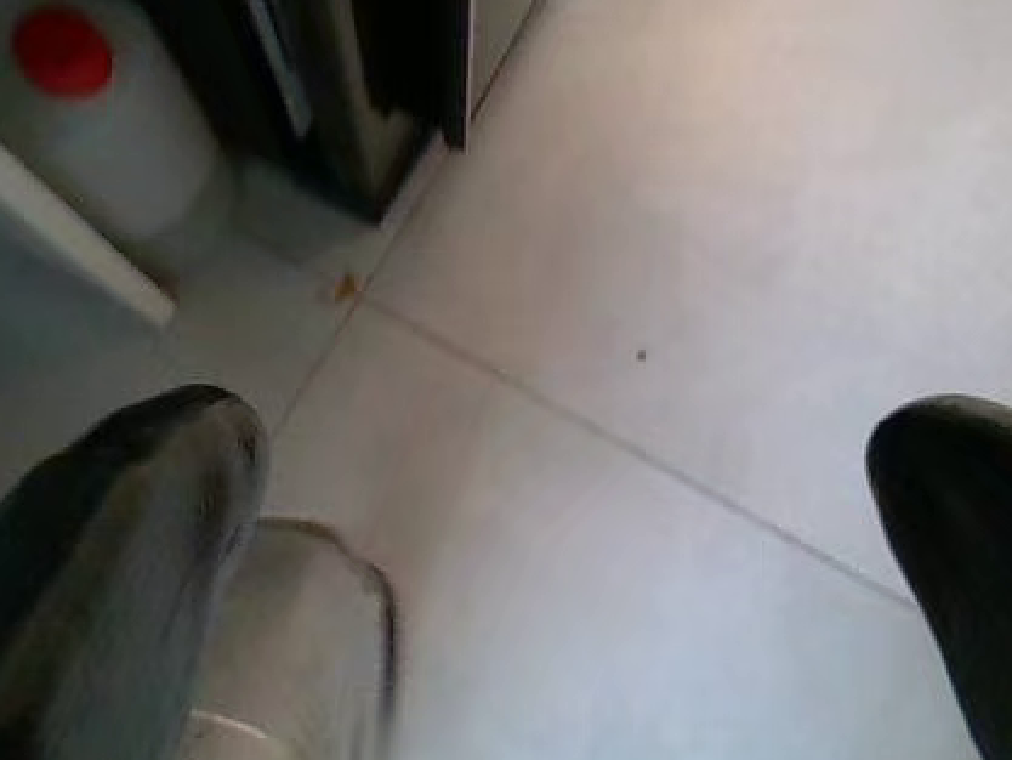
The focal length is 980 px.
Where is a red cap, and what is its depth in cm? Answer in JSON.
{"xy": [69, 57], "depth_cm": 45.8}
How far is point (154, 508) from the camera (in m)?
0.076
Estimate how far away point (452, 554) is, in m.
0.651
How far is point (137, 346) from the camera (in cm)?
67.9
